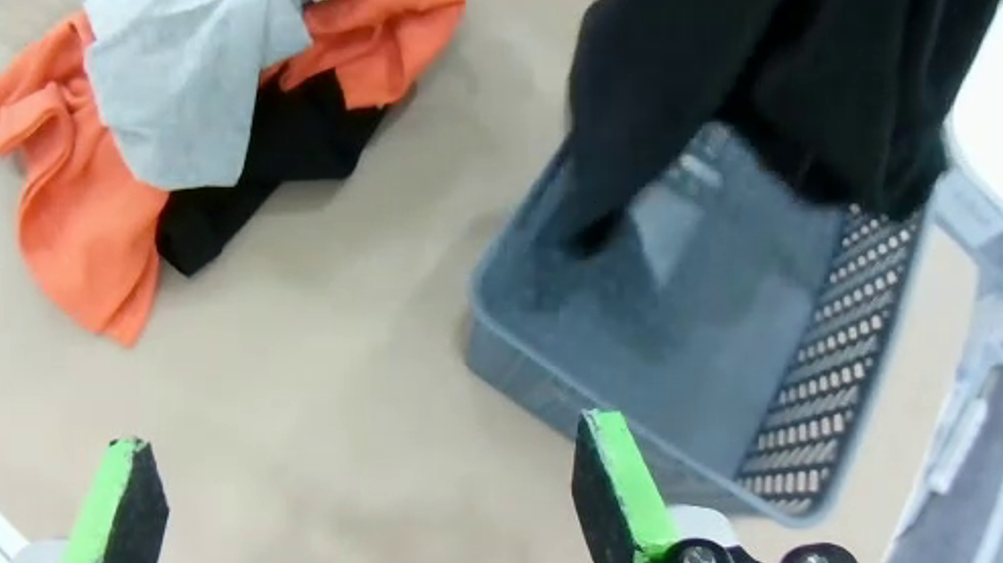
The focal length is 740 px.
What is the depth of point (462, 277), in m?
0.49
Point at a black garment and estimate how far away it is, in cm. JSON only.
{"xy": [308, 139], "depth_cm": 48.6}
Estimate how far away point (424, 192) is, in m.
0.51
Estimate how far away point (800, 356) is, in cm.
46.4
